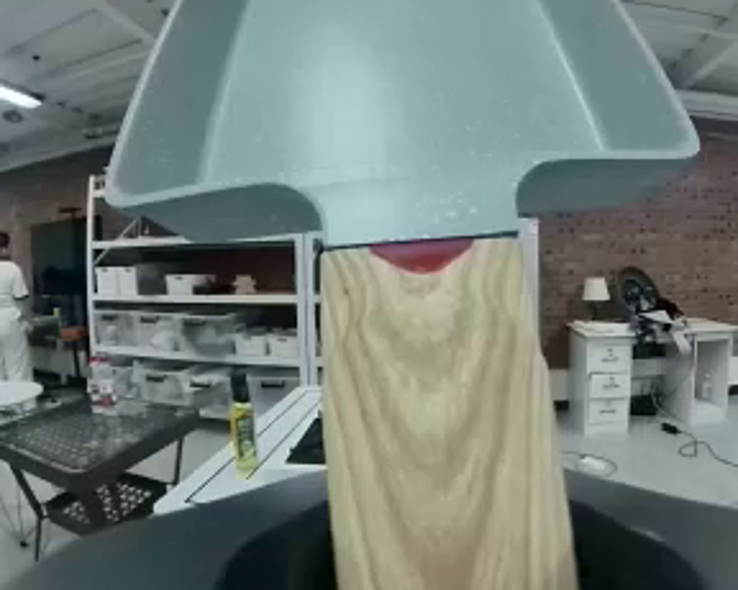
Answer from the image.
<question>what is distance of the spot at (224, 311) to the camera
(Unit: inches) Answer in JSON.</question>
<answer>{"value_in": 121.9}</answer>
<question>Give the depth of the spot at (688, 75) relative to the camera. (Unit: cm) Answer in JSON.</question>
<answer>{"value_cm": 217.2}</answer>
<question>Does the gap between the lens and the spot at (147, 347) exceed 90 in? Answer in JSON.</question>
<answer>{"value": true}</answer>
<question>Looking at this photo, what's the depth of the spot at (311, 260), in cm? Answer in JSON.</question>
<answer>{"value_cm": 257.0}</answer>
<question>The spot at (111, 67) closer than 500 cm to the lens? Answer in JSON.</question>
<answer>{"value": true}</answer>
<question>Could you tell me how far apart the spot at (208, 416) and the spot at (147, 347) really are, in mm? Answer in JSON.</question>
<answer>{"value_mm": 738}</answer>
